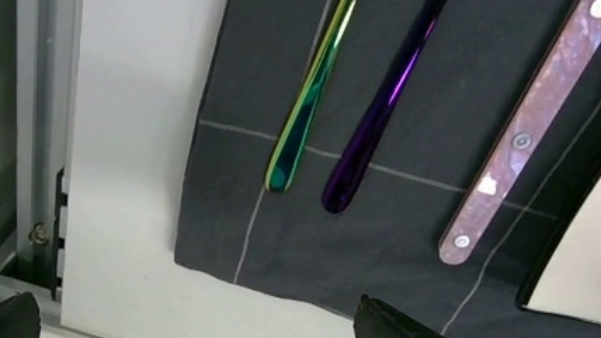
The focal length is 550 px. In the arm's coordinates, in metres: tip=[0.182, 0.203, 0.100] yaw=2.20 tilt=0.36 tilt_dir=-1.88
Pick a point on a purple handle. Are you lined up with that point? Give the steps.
Purple handle: pixel (347, 176)
Going straight down, the gripper lands at: (251, 166)
Offset right in the picture ≈ 0.038 m
Offset up in the picture ≈ -0.002 m
Picture right, in the arm's axes = (cos(yaw), sin(yaw)) = (cos(2.20), sin(2.20)) = (-0.589, 0.808)
Picture up, in the arm's axes = (-sin(yaw), cos(yaw)) = (-0.808, -0.589)
Move = offset right * picture right + offset up * picture up = 0.038 * (-0.589, 0.808) + (-0.002) * (-0.808, -0.589) = (-0.021, 0.032) m
Target = tip + move = (0.182, 0.203) + (-0.021, 0.032) = (0.161, 0.235) m
Distance to move = sqrt((-0.021)^2 + 0.032^2) = 0.038 m
Lined up (within 0.02 m)? 0.038 >= 0.02, so no
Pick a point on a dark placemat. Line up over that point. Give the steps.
Dark placemat: pixel (268, 243)
Going straight down, the gripper lands at: (251, 166)
Offset right in the picture ≈ 0.009 m
Offset up in the picture ≈ -0.037 m
Picture right, in the arm's axes = (cos(yaw), sin(yaw)) = (cos(2.20), sin(2.20)) = (-0.589, 0.808)
Picture up, in the arm's axes = (-sin(yaw), cos(yaw)) = (-0.808, -0.589)
Move = offset right * picture right + offset up * picture up = 0.009 * (-0.589, 0.808) + (-0.037) * (-0.808, -0.589) = (0.025, 0.029) m
Target = tip + move = (0.182, 0.203) + (0.025, 0.029) = (0.207, 0.232) m
Distance to move = sqrt(0.025^2 + 0.029^2) = 0.038 m
Already lined up (within 0.02 m)? 0.038 >= 0.02, so no
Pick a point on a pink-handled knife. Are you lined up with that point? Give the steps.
Pink-handled knife: pixel (478, 211)
Going straight down, the gripper lands at: (251, 166)
Offset right in the picture ≈ 0.089 m
Offset up in the picture ≈ -0.010 m
Picture right, in the arm's axes = (cos(yaw), sin(yaw)) = (cos(2.20), sin(2.20)) = (-0.589, 0.808)
Picture up, in the arm's axes = (-sin(yaw), cos(yaw)) = (-0.808, -0.589)
Move = offset right * picture right + offset up * picture up = 0.089 * (-0.589, 0.808) + (-0.010) * (-0.808, -0.589) = (-0.044, 0.078) m
Target = tip + move = (0.182, 0.203) + (-0.044, 0.078) = (0.138, 0.281) m
Distance to move = sqrt((-0.044)^2 + 0.078^2) = 0.090 m
Lined up (within 0.02 m)? 0.090 >= 0.02, so no
